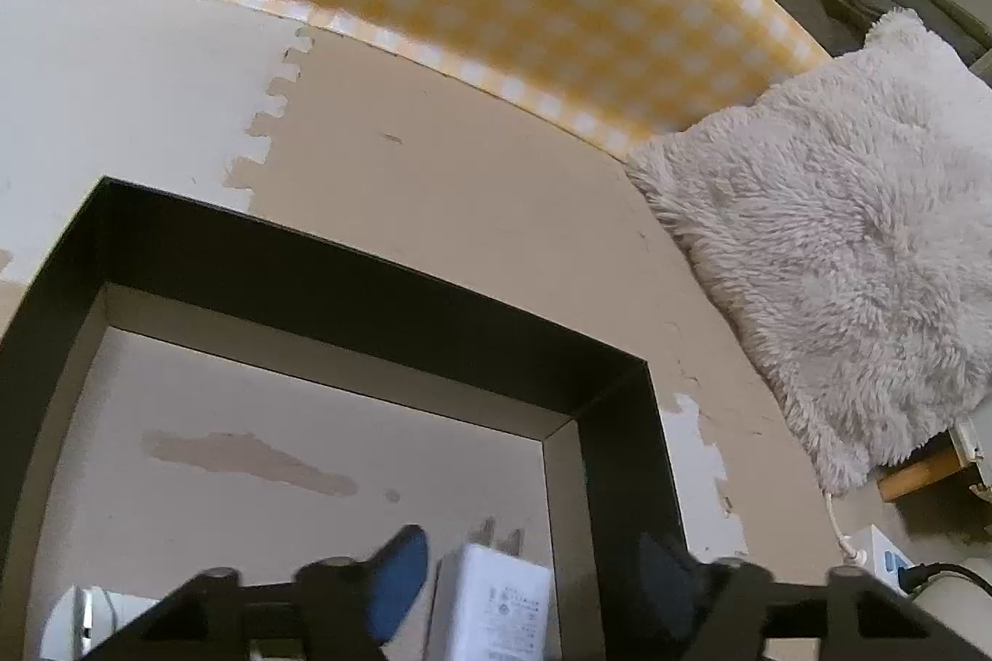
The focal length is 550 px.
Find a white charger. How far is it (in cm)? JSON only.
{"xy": [489, 617], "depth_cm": 16.2}
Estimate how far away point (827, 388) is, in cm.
38.7
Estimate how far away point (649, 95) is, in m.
0.422
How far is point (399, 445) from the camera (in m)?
0.200
